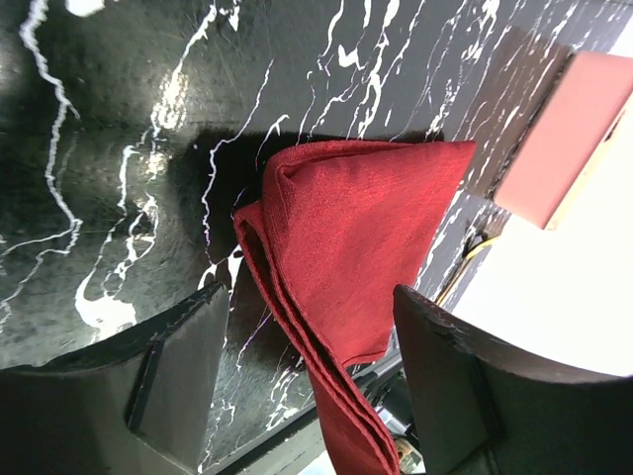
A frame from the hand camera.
fingertip plane to the cloth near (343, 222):
75 millimetres
the cloth left/right from fingers:
right 17 millimetres
